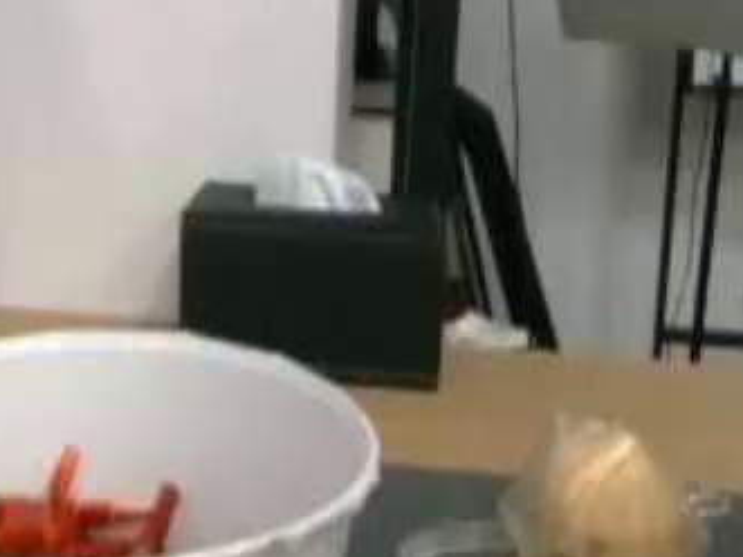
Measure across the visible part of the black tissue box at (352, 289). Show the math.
Physical size ≈ 19.2 cm
Opposite edges: (183, 269), (444, 300)
Apparent size = √((444 − 183)² + (300 − 269)²) = 263 px
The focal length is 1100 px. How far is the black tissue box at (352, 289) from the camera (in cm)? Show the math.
Distance = focal length × physical size / apparent size = 1100 × 19.2 / 263 = 80.3 cm
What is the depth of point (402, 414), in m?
0.772
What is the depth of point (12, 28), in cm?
91.1
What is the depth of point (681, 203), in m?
3.053
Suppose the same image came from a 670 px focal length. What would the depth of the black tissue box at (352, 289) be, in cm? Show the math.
Distance = focal length × physical size / apparent size = 670 × 19.2 / 263 = 48.9 cm
